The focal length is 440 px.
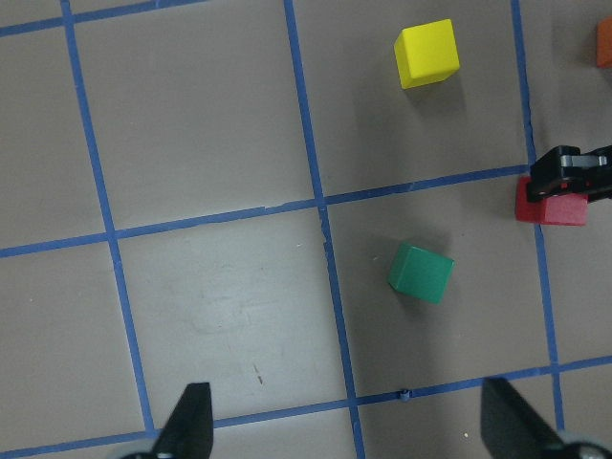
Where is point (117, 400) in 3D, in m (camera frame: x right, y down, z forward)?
(-0.223, 0.197, 0.515)

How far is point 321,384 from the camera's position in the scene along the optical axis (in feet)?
1.694

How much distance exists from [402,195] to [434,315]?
14.3cm

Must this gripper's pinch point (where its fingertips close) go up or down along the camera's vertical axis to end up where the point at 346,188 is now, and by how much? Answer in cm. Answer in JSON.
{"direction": "up", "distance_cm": 10.5}

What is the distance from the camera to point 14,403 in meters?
0.515

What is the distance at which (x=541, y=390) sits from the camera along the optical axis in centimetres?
52.0

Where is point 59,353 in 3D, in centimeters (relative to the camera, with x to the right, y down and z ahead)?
(-28.6, 14.1, 51.0)

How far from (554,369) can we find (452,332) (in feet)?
0.424

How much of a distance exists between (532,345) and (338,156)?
0.315 meters

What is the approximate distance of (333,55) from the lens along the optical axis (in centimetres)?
48.2

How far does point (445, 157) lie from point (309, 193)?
0.513ft

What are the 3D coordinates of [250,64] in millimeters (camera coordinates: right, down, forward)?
(-64, -181, 482)

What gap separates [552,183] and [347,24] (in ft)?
0.871

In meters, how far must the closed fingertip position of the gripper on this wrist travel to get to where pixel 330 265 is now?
0.344

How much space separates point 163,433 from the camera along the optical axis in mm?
115

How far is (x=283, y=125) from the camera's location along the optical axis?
0.488 meters

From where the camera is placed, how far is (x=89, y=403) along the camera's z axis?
0.515m

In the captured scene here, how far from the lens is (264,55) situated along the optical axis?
1.579ft

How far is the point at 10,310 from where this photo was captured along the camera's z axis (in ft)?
1.655

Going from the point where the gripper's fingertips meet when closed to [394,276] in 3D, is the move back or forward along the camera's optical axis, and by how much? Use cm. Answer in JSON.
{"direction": "forward", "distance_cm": 31.5}

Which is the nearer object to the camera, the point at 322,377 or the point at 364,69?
the point at 364,69

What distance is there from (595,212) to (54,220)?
610 millimetres

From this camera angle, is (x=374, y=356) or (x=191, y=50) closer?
(x=191, y=50)

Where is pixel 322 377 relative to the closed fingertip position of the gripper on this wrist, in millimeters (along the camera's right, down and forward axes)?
(4, 112, 355)

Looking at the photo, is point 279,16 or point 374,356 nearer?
point 279,16
